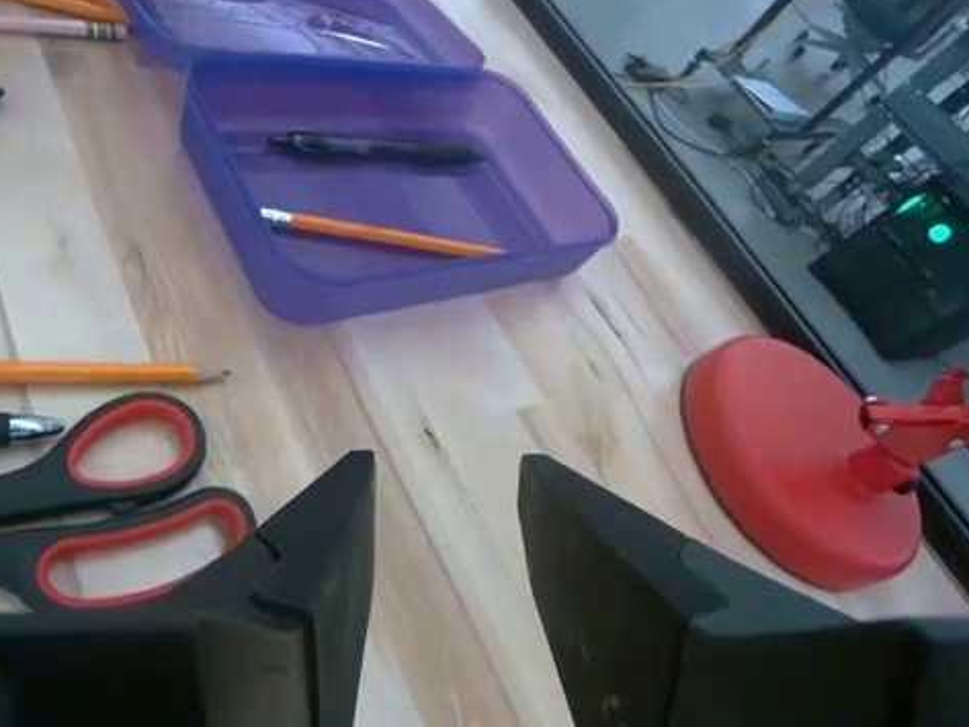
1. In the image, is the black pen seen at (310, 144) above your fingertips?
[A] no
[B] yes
[B] yes
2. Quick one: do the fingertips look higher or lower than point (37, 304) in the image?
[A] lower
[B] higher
[A] lower
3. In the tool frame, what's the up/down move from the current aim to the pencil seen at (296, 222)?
0.8 cm up
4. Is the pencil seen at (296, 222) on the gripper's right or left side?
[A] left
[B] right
[A] left
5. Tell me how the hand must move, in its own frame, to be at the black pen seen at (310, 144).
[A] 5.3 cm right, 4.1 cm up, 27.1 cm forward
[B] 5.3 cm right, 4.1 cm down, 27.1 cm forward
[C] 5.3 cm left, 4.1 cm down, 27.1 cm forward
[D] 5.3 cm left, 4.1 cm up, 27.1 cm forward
[D] 5.3 cm left, 4.1 cm up, 27.1 cm forward
